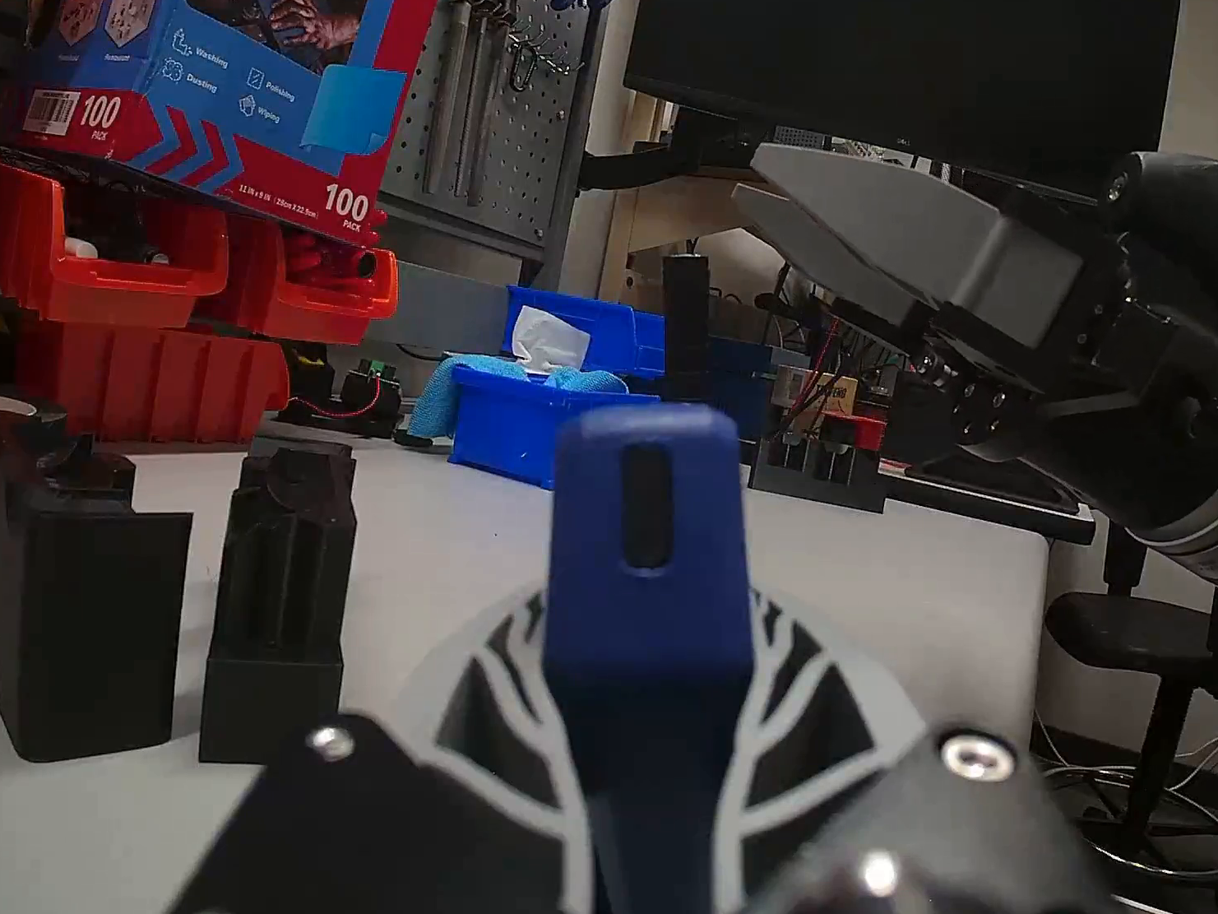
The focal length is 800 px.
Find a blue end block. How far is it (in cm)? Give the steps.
Pixel: (649, 651)
Edges: (544, 670), (752, 670)
Apparent size = 752 - 544 = 208 px
Actual size ≈ 2.3 cm
Depth = focal length · actual size / apparent size = 800 · 2.3 / 208 = 8.8 cm
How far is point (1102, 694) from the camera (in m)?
2.237
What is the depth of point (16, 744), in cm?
15.3
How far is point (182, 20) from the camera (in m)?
0.379
